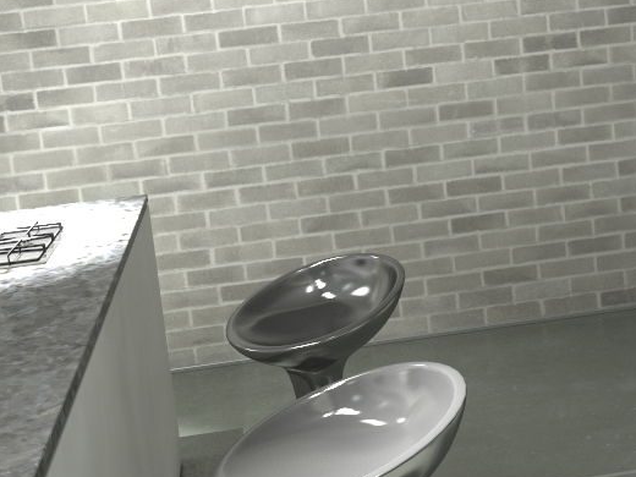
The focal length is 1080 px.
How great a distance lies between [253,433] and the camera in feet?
6.50

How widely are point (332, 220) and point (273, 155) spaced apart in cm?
40

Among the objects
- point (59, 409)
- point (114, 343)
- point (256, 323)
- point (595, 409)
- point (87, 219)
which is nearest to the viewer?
point (59, 409)

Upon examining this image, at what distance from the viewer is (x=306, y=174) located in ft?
16.0

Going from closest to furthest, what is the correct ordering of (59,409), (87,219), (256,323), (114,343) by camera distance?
(59,409) < (114,343) < (256,323) < (87,219)

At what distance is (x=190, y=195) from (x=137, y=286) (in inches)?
68.1

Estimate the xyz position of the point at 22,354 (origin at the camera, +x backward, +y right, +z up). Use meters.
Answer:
(-2.09, -0.56, -0.22)

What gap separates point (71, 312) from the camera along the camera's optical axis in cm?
235

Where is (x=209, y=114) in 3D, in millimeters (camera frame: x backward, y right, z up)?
(-4777, -478, 549)

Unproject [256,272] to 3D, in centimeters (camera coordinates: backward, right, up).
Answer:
(-494, -28, -15)

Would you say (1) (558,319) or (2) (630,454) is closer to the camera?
(2) (630,454)

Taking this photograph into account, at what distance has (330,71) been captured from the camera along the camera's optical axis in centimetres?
478

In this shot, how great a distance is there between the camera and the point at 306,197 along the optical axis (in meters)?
4.89

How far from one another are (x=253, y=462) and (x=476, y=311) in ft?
10.8

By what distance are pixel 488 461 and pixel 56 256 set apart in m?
1.64

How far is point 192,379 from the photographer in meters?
4.87

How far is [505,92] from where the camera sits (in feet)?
16.0

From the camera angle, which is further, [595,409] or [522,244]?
[522,244]

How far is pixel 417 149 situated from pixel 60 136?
1.58 meters

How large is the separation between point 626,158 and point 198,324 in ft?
6.93

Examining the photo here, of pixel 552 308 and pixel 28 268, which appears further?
pixel 552 308

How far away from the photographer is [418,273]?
501 centimetres

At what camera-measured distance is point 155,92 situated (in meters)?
4.73
